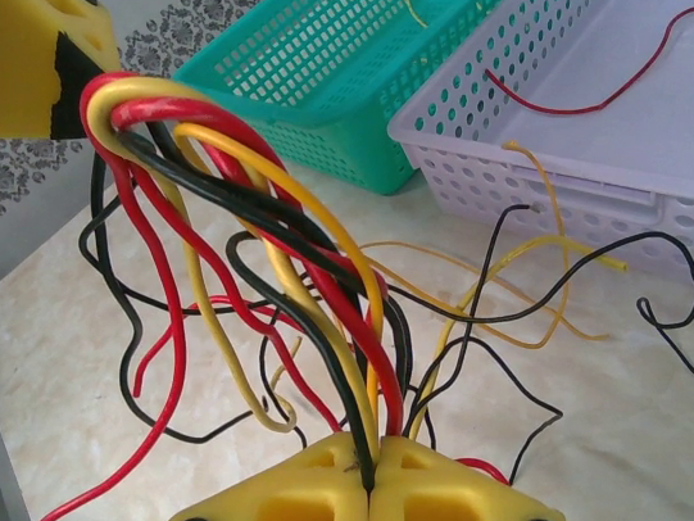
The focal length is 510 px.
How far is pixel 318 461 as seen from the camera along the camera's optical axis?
8.1 cm

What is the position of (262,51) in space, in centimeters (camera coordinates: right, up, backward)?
(-8.4, 20.7, -50.8)

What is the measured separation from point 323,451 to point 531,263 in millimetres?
251

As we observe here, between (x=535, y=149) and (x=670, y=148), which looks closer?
(x=670, y=148)

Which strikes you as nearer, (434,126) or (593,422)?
(593,422)

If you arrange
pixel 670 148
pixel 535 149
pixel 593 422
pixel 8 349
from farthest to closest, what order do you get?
pixel 8 349, pixel 535 149, pixel 670 148, pixel 593 422

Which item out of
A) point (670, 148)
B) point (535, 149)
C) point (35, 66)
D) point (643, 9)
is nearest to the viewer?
point (35, 66)

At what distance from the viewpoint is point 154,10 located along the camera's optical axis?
2.213 ft

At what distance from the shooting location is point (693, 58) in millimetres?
353

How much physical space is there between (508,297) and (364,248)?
11.9 centimetres

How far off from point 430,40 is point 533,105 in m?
0.11

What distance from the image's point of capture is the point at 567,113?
1.209ft

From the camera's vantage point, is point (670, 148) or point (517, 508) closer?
point (517, 508)

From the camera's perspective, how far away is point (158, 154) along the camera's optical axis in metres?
0.07

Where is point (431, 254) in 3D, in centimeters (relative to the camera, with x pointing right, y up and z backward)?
(5.8, 0.4, -34.2)

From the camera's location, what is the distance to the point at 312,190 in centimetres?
45.0

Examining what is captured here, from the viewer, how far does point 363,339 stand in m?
0.08

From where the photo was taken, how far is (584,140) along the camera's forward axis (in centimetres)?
34.8

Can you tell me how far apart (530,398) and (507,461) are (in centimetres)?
3.4

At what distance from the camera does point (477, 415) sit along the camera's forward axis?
0.26 meters

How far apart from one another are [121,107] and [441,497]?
0.07m

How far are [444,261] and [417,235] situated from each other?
0.04m

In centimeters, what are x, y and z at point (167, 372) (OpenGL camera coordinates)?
(-13.3, -8.3, -37.7)
